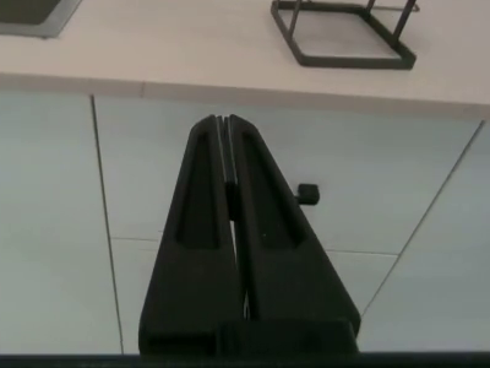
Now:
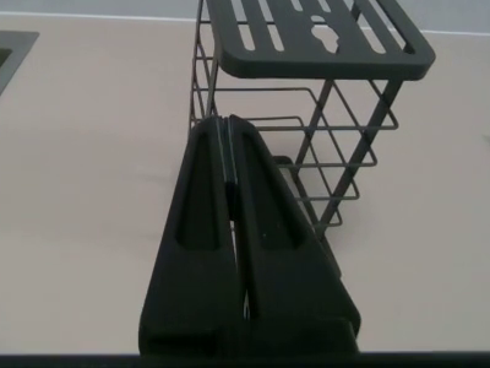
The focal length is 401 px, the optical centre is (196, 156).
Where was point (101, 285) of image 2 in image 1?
[226, 55]
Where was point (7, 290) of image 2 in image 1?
[151, 52]
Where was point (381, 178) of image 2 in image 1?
[444, 25]
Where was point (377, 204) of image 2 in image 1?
[444, 37]
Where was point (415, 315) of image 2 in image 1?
out of view
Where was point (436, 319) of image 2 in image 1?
out of view
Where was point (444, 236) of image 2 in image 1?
out of view
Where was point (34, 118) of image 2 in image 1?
out of view
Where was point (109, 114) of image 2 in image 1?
out of view
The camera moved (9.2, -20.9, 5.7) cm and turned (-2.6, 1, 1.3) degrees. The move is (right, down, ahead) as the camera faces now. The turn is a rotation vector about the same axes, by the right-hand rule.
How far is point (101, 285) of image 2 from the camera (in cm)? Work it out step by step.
Same point in image 1: (226, 55)
Lens distortion: small
Corrected for the turn = (226, 55) rotated by (2.6, -1, -1.3) degrees = (217, 35)
Disparity in y = 35 − 285 = -250 px
Pixels from centre = 35 − 156 = -121 px
Depth = (focal length × move down − pixels from centre × move ahead) / disparity = (401 × (-20.9) − (-121) × 5.7) / (-250) = (-8380.9 − (-689.7)) / (-250) = -7691.2 / (-250) = 30.8 cm
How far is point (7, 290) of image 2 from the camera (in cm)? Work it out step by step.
Same point in image 1: (151, 52)
Lens distortion: small
Corrected for the turn = (151, 52) rotated by (2.6, -1, -1.3) degrees = (141, 33)
Disparity in y = 33 − 290 = -257 px
Pixels from centre = 33 − 156 = -123 px
Depth = (focal length × move down − pixels from centre × move ahead) / disparity = (401 × (-20.9) − (-123) × 5.7) / (-257) = (-8380.9 − (-701.1)) / (-257) = -7679.8 / (-257) = 29.9 cm
